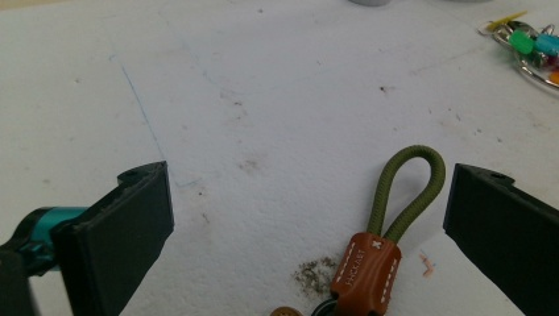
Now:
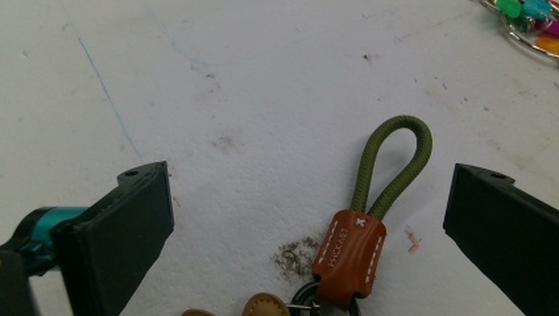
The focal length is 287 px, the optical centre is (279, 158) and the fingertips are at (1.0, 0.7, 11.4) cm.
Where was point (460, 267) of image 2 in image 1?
[474, 294]
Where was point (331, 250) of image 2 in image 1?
[348, 270]
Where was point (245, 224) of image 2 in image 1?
[268, 242]
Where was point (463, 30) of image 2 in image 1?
[476, 64]
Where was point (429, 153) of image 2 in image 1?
[442, 182]
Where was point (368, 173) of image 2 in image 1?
[384, 198]
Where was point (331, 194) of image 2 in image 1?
[349, 217]
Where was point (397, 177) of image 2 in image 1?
[412, 203]
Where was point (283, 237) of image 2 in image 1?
[303, 256]
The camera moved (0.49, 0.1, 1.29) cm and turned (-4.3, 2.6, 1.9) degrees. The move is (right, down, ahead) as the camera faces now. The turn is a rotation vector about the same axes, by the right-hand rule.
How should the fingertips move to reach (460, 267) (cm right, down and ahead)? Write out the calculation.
Same point in image 1: (474, 294)
Lens distortion: small
With the camera's turn undone = (474, 294) rotated by (4.3, -2.6, -1.9) degrees = (454, 259)
Shift in y = 259 - 267 = -8 px, too small to triangulate
Depth by eye: about 13.2 cm
Right of the camera = (x - centre x) * depth / focal length = (460 - 279) * 13.2 / 287 = 8.3 cm
Down from the camera = (y - centre y) * depth / focal length = (267 - 158) * 13.2 / 287 = 5.0 cm
From the fingertips = (right, down, depth) - fingertips = (8.3, 5.0, 13.2) - (1.0, 0.7, 11.4) = (7.3, 4.3, 1.8) cm
Between the fingers? no
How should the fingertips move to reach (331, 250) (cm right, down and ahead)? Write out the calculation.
Same point in image 1: (348, 270)
Lens distortion: small
With the camera's turn undone = (348, 270) rotated by (4.3, -2.6, -1.9) degrees = (336, 243)
Shift in y = 243 - 250 = -7 px, too small to triangulate
Depth by eye: about 12.1 cm
Right of the camera = (x - centre x) * depth / focal length = (331 - 279) * 12.1 / 287 = 2.2 cm
Down from the camera = (y - centre y) * depth / focal length = (250 - 158) * 12.1 / 287 = 3.9 cm
From the fingertips = (right, down, depth) - fingertips = (2.2, 3.9, 12.1) - (1.0, 0.7, 11.4) = (1.2, 3.2, 0.7) cm
Between the fingers? no
